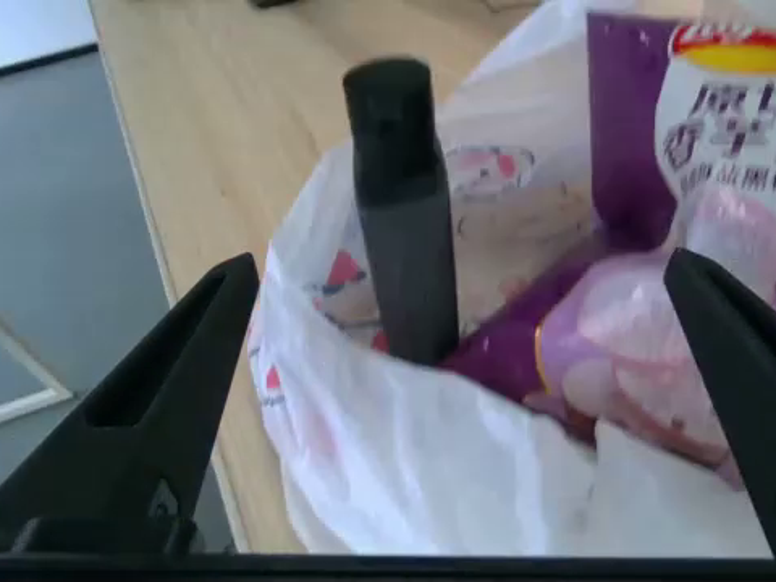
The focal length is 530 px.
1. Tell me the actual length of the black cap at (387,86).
around 45 mm
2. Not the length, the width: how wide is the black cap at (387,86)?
around 27 mm
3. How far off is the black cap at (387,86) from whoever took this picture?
around 162 mm
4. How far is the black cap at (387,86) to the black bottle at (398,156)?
around 22 mm
